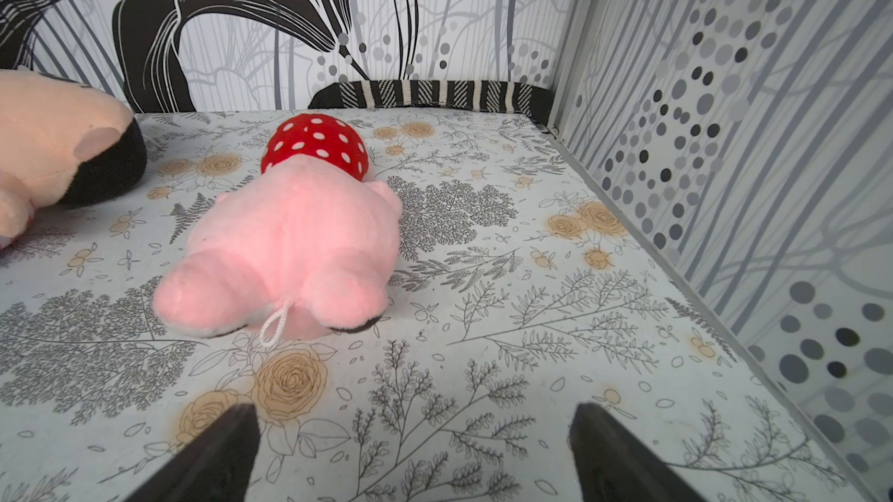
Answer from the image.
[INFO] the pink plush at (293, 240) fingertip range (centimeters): 9.4
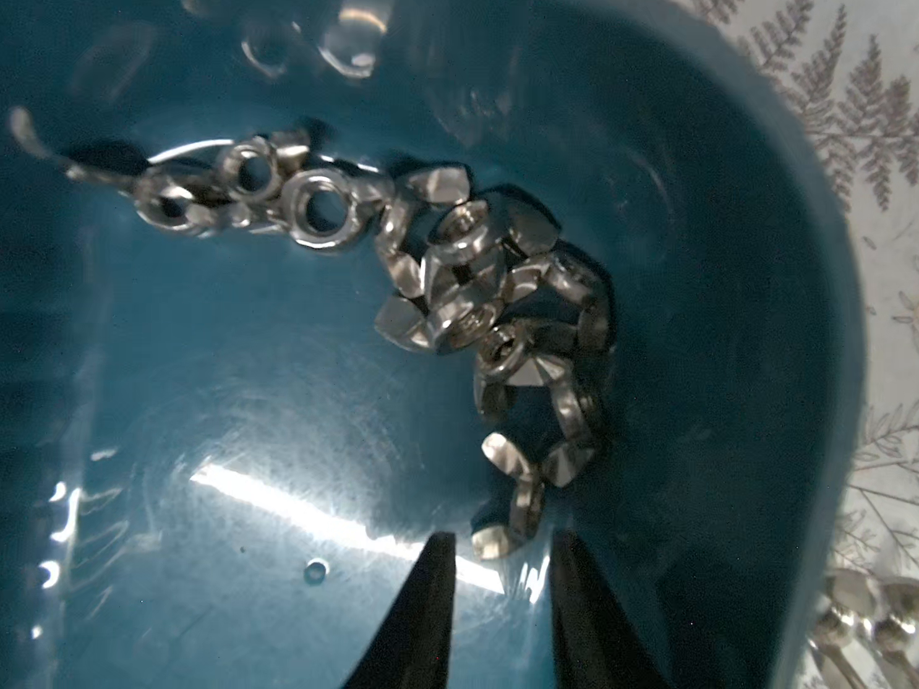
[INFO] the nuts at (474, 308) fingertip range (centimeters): 5.4
